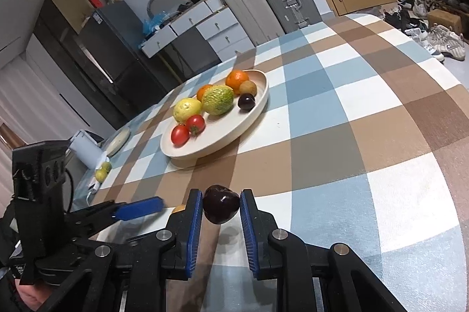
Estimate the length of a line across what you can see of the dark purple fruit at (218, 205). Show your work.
True span ≈ 2.5 cm
Opposite edges: (209, 221), (229, 188)
Apparent span = √((229 − 209)² + (221 − 188)²) = 39 px
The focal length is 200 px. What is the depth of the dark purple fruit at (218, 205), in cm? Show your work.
Distance = focal length × true span / apparent span = 200 × 2.5 / 39 = 12.8 cm
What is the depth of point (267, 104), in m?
0.277
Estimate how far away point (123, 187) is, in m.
0.365
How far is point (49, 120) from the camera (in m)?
2.455
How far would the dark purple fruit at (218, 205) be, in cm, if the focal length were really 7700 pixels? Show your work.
Distance = focal length × true span / apparent span = 7700 × 2.5 / 39 = 493.6 cm
